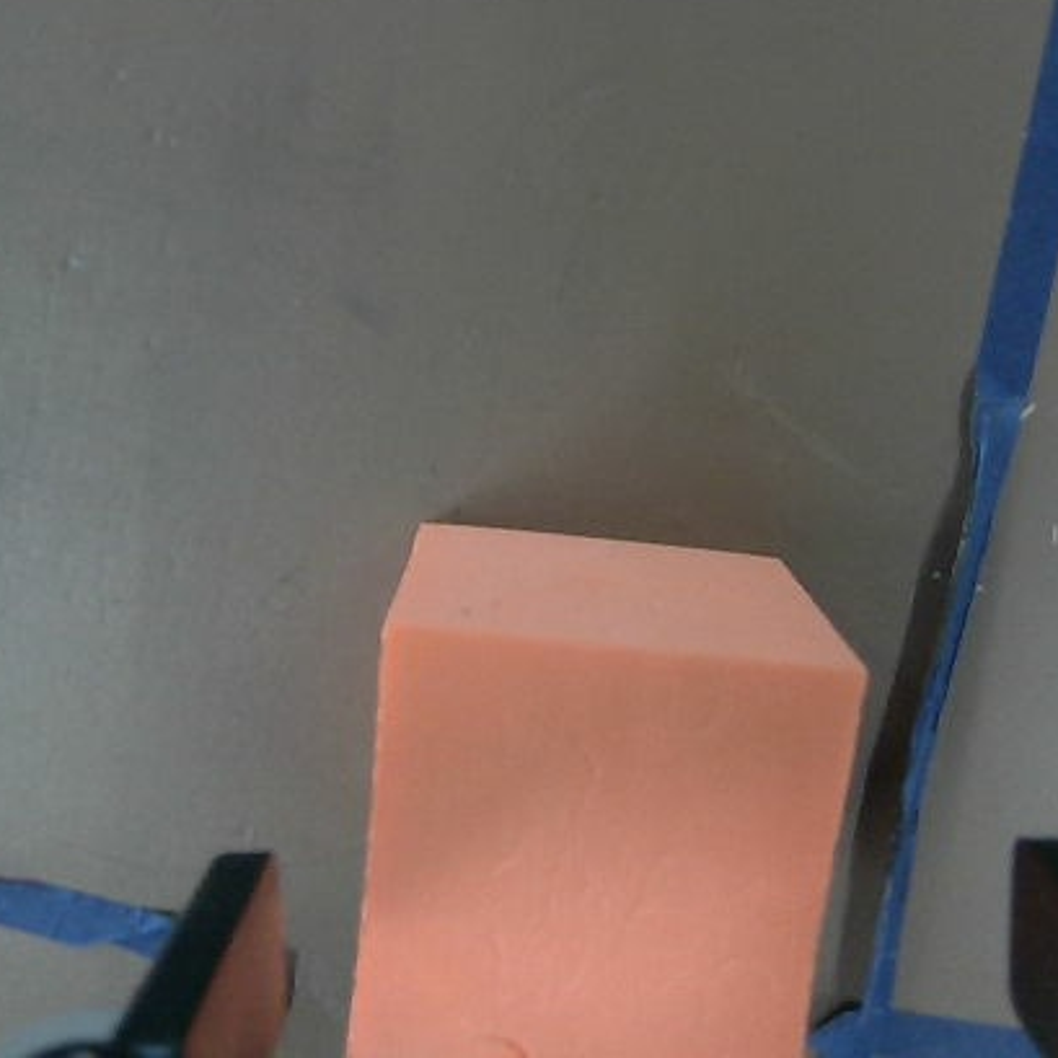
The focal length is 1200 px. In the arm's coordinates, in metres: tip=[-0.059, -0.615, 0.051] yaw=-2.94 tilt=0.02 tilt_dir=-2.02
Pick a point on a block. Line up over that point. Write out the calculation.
Block: pixel (609, 829)
Spot straight below the gripper: (637, 873)
Offset right in the image ≈ -0.004 m
Offset up in the image ≈ 0.011 m
Image right, in the arm's axes = (cos(yaw), sin(yaw)) = (cos(-2.94), sin(-2.94)) = (-0.980, -0.200)
Image up, in the arm's axes = (-sin(yaw), cos(yaw)) = (0.200, -0.980)
Move = offset right · image right + offset up · image up = -0.004 · (-0.980, -0.200) + 0.011 · (0.200, -0.980) = (0.006, -0.010) m
Goal = tip + move = (-0.059, -0.615) + (0.006, -0.010) = (-0.053, -0.625) m
Distance to move = √(0.006² + (-0.010)²) = 0.012 m
Lined up to begin with (within 0.02 m)? 0.012 < 0.02, so yes
